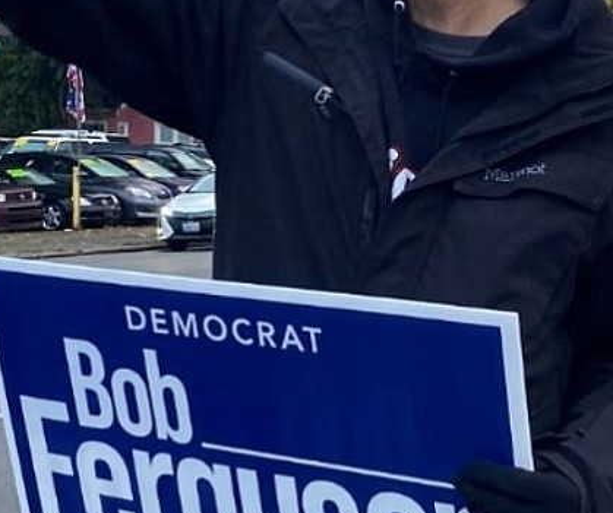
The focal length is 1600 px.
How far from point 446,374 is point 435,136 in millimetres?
373

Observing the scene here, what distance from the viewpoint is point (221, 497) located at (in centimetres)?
225

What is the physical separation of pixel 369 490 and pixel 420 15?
71 cm

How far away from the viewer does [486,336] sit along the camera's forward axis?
79.0 inches

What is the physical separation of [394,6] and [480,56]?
0.17 m

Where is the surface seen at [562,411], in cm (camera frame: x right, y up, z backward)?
(36, -22, -229)

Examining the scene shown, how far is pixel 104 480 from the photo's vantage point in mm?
2351

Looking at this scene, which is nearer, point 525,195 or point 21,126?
point 525,195

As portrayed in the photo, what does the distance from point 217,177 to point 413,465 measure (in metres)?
0.53

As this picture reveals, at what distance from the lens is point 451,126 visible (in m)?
2.25

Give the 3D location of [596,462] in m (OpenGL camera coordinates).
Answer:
(0.38, -0.27, -2.14)

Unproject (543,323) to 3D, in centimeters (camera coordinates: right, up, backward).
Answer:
(32, -9, -219)

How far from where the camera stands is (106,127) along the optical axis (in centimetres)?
6247

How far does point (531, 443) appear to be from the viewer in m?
2.14

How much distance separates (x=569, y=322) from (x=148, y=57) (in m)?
0.73

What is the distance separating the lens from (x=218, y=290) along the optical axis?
214 centimetres

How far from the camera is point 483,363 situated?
6.65ft

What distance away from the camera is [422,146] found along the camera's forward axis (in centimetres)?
224

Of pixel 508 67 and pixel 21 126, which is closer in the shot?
pixel 508 67

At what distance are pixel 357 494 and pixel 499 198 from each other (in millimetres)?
438

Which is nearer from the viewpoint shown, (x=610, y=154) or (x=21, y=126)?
(x=610, y=154)
